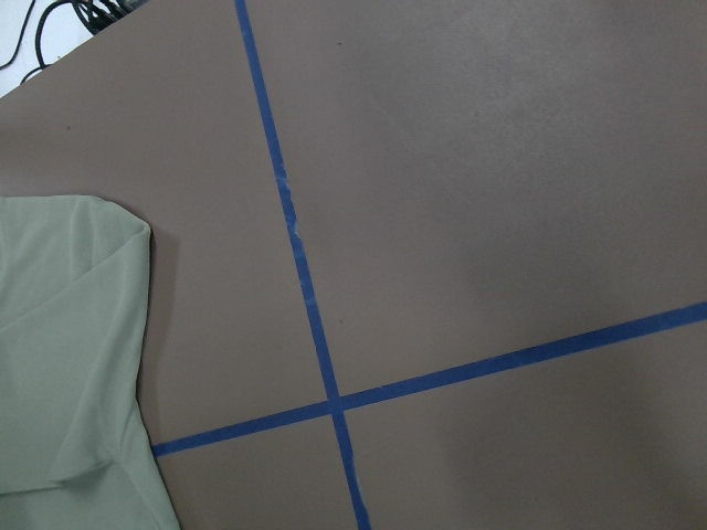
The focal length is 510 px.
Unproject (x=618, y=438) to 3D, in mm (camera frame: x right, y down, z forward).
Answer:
(155, 104, 301)

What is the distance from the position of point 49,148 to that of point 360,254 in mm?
358

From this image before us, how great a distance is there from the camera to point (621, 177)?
0.314 meters

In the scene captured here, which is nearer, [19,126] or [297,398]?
[297,398]

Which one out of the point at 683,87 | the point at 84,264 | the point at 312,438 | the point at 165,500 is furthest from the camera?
the point at 84,264

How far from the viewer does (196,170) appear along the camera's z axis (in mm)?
439

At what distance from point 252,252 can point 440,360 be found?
17.1 cm

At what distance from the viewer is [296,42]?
41.3 centimetres

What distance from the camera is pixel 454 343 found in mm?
342

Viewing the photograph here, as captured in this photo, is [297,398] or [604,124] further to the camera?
[297,398]

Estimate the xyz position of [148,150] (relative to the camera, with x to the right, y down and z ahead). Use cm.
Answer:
(-18.7, -10.2, 46.2)

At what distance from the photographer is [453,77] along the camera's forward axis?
36.1 centimetres

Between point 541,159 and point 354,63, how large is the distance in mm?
161

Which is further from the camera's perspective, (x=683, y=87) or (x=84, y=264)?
(x=84, y=264)

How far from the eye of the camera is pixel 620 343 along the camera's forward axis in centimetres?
30.5

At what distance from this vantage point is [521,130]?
33.9 cm

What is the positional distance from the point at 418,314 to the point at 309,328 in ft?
0.277

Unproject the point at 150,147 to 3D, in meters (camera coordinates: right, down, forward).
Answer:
(-0.184, -0.105, 0.461)

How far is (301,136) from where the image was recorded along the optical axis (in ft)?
1.323

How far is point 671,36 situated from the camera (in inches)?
12.24

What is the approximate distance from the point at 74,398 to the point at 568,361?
0.417 meters

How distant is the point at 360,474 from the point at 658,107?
30.6 cm

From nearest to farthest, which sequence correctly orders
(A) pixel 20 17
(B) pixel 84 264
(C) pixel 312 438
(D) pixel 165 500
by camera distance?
1. (C) pixel 312 438
2. (D) pixel 165 500
3. (B) pixel 84 264
4. (A) pixel 20 17
